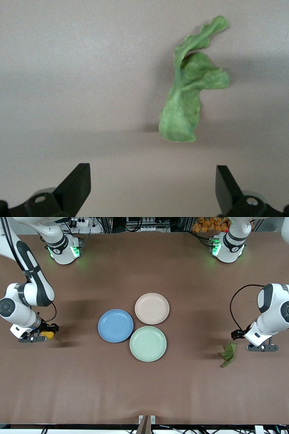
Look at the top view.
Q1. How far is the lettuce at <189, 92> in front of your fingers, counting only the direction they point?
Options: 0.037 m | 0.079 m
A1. 0.079 m

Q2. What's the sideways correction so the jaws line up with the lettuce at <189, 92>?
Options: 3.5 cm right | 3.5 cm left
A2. 3.5 cm right

